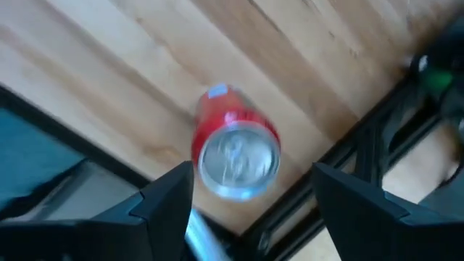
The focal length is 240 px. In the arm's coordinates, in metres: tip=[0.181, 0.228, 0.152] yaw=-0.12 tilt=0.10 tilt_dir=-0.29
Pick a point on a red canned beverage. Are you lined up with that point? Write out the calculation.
Red canned beverage: at (235, 144)
Spot straight below the gripper: (245, 134)
Offset right in the picture ≈ -0.006 m
Offset up in the picture ≈ -0.007 m
Picture right, in the arm's axes = (cos(yaw), sin(yaw)) = (cos(-0.12), sin(-0.12)) = (0.993, -0.120)
Picture up, in the arm's axes = (-sin(yaw), cos(yaw)) = (0.120, 0.993)
Move = offset right × picture right + offset up × picture up = -0.006 × (0.993, -0.120) + (-0.007) × (0.120, 0.993) = (-0.007, -0.006) m
Goal = tip + move = (0.181, 0.228) + (-0.007, -0.006) = (0.174, 0.222) m
Distance to move = √((-0.007)² + (-0.006)²) = 0.009 m
Lined up (within 0.02 m)? 0.009 < 0.02, so yes
